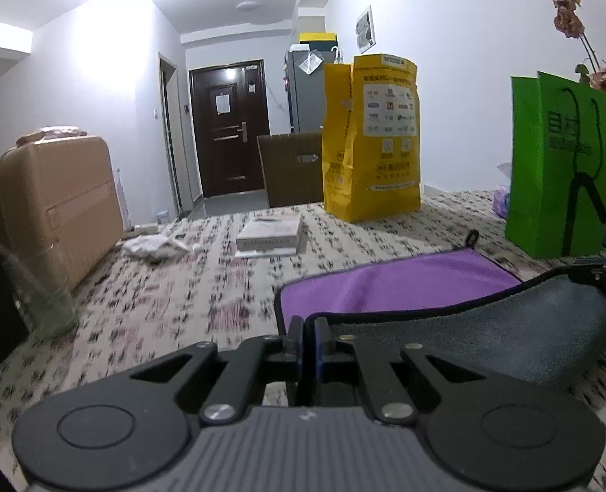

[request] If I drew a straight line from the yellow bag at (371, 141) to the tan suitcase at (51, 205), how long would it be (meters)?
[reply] Around 0.509 meters
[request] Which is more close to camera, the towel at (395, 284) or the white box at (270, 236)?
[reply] The towel
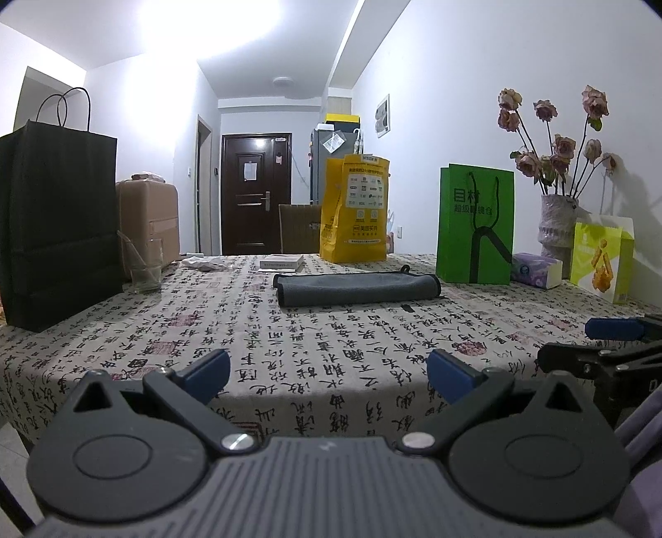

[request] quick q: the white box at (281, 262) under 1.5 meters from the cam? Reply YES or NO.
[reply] YES
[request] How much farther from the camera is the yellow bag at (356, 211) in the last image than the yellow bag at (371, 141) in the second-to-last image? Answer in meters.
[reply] 0.341 meters
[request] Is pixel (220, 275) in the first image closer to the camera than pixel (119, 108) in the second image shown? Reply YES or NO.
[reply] YES
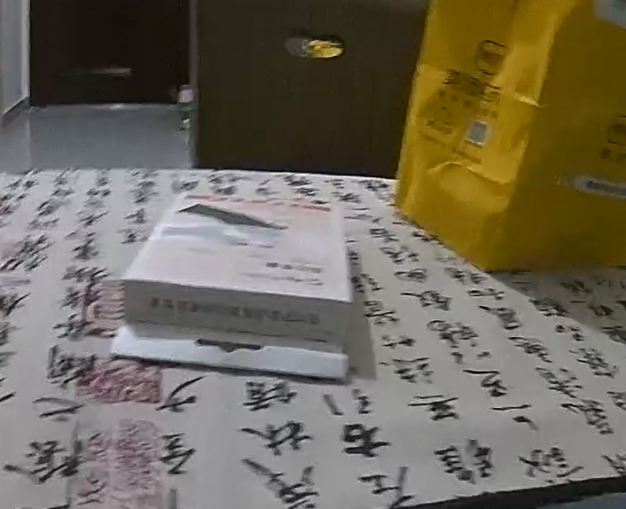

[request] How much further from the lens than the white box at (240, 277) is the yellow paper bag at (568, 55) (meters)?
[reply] Around 0.052 meters
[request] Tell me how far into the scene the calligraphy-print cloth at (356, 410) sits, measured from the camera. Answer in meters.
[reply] Around 0.236 meters
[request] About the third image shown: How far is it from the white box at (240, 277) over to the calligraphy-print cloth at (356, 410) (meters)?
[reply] Around 0.077 meters
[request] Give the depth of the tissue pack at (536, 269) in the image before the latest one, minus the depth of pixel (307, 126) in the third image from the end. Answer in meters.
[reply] -2.297 meters
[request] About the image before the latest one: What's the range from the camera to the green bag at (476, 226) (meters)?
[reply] Around 0.630 meters
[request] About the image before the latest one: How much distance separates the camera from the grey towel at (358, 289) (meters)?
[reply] Around 0.509 meters
